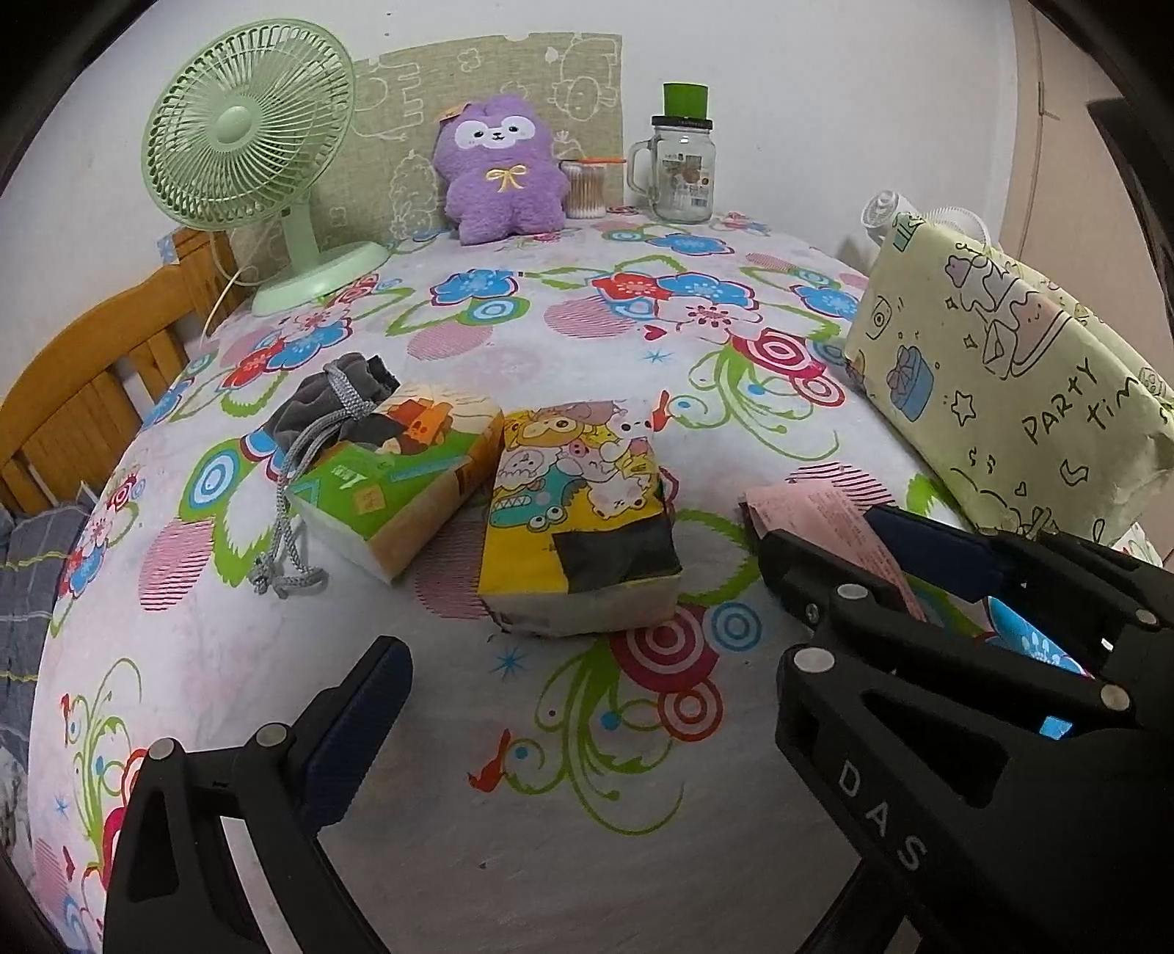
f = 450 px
- Width of the yellow cartoon tissue pack at x=580, y=514 please. Reply in plain English.
- Roughly 1.9 in.
- Can you tell how far the floral tablecloth at x=588, y=323 is from the camera? Reply in plain English.
- 10.1 in from the camera.
- farther from camera: the purple plush at x=500, y=169 or the grey drawstring pouch at x=331, y=412? Reply in plain English.
- I'd go with the purple plush.
- Work out whether the green-orange tissue pack at x=397, y=470 or the cotton swab tub at x=584, y=191 is the more distant one. Reply in plain English.
- the cotton swab tub
